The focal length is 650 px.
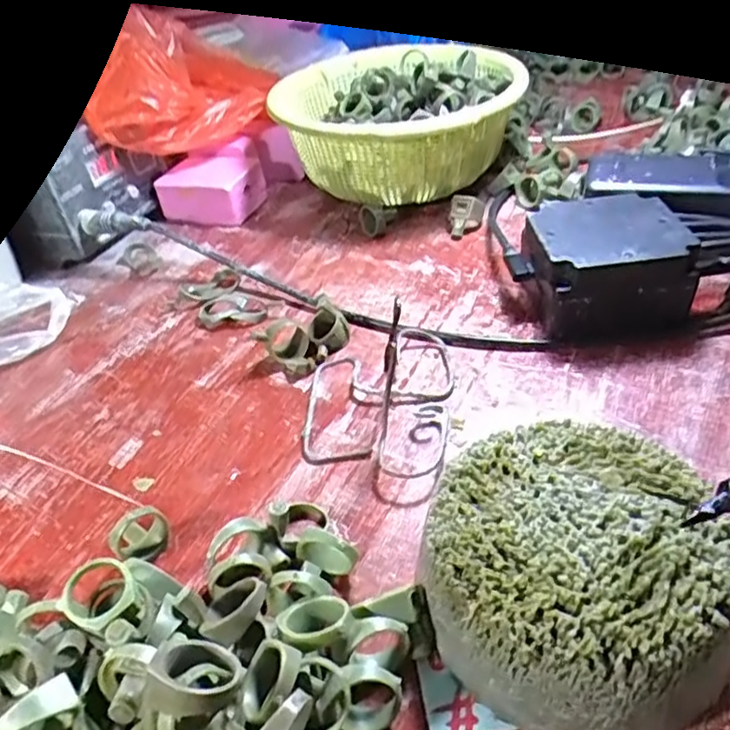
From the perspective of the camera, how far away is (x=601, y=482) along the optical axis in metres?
0.229

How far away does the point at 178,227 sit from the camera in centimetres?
51.8

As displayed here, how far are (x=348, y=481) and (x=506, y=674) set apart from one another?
0.393ft

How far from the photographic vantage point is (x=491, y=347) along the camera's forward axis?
1.201 feet

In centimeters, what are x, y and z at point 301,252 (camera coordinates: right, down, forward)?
(-4.6, -8.3, 47.6)

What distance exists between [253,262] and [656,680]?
0.364 meters

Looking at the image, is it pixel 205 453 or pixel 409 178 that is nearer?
pixel 205 453

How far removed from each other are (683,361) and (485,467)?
0.159 meters

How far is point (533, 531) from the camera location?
217 millimetres

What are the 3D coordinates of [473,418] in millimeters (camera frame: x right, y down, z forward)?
(55, 27, 328)

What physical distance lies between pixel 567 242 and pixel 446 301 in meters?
0.087

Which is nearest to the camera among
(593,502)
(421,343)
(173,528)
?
(593,502)

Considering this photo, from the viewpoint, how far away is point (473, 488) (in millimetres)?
236

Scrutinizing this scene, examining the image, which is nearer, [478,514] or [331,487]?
[478,514]

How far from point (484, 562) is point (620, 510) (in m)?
0.050

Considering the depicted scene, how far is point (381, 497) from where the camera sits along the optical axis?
0.293 m

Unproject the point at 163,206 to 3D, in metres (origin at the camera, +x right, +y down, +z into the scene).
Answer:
(-0.164, -0.129, 0.527)

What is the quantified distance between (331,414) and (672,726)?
0.196 m

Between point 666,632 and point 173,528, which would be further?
point 173,528

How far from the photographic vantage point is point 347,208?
51.5 centimetres

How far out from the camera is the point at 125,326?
42.3cm

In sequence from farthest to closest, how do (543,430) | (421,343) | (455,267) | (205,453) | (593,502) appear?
(455,267) → (421,343) → (205,453) → (543,430) → (593,502)

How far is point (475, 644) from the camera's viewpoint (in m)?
0.207
